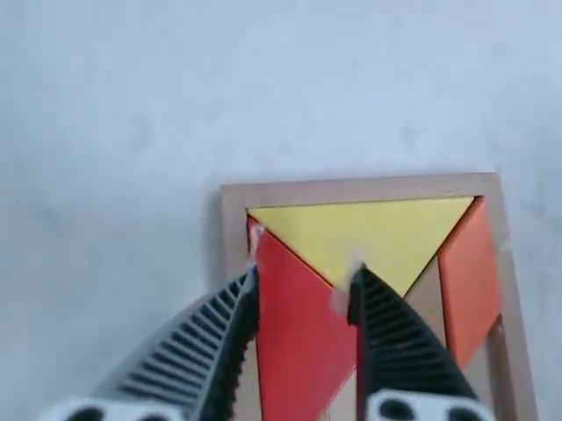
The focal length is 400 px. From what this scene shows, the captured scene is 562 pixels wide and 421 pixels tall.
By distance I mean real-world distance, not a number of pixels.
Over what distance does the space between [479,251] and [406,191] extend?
0.125ft

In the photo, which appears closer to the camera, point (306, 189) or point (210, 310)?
point (210, 310)

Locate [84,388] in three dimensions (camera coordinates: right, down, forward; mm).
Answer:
(-70, 63, 141)

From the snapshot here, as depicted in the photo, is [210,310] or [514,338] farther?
[514,338]

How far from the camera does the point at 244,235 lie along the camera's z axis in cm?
14.7

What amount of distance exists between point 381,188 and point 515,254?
7.1cm

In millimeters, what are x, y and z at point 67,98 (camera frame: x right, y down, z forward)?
(-82, -43, 153)

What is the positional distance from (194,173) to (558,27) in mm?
191

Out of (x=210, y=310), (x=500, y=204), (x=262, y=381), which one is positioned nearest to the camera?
(x=210, y=310)

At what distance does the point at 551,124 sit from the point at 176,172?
17.2 cm

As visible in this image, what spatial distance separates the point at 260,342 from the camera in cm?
14.3

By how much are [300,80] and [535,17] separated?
12.4 centimetres

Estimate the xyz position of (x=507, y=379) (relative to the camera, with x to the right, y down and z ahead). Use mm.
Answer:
(90, 67, 158)

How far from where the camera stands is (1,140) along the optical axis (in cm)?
14.7

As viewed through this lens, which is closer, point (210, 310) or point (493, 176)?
point (210, 310)

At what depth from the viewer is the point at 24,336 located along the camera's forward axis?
0.459 feet

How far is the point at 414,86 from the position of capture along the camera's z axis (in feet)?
0.581

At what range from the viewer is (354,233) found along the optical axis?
15.3 cm

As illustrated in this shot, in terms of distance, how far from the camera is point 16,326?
14.0 centimetres

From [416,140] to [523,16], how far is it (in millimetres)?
88

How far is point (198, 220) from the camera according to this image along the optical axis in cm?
15.5

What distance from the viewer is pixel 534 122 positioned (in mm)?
185

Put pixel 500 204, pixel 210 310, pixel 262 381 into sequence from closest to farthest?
pixel 210 310 → pixel 262 381 → pixel 500 204
